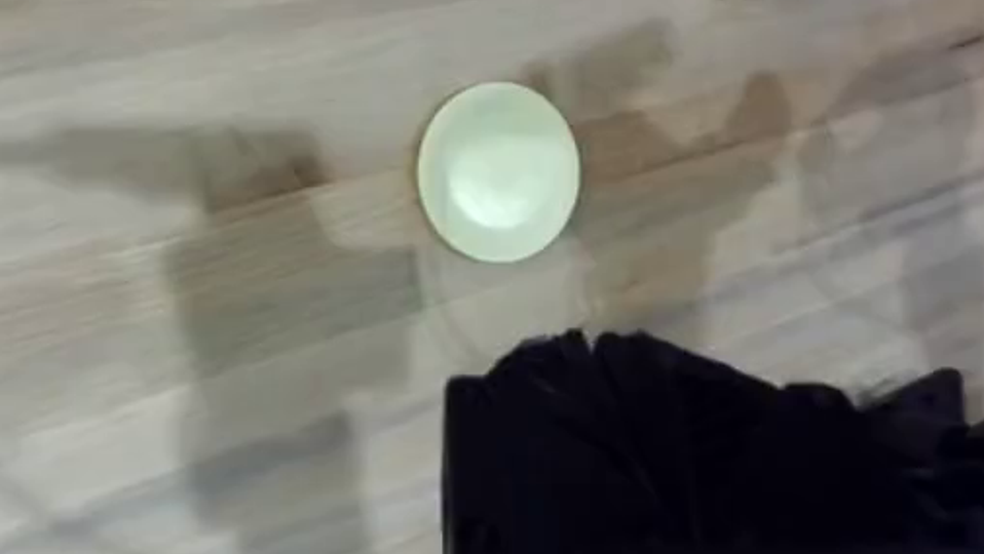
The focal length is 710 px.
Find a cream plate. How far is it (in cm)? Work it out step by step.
Location: (497, 155)
Opposite edges: (498, 82), (498, 262)
Size in pixels = 262 - 82 = 180 px
True size ~ 11.6 cm
Depth = focal length * true size / size in pixels = 710 * 11.6 / 180 = 45.8 cm
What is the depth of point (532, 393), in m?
0.162
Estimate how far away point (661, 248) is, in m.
0.520
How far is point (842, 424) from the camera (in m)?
0.151
